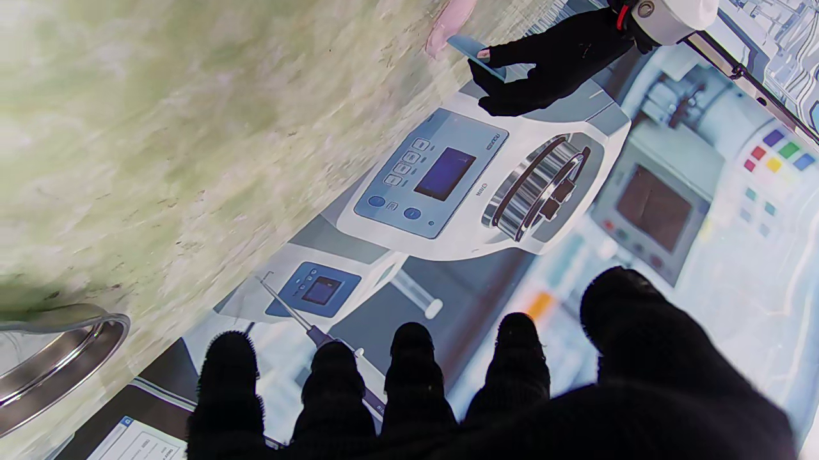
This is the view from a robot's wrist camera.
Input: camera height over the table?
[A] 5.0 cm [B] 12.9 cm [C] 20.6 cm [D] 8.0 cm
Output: B
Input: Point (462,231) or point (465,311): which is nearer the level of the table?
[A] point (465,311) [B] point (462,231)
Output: B
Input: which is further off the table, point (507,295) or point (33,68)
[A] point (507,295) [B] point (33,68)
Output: A
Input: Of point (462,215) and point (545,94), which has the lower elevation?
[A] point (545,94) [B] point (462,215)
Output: A
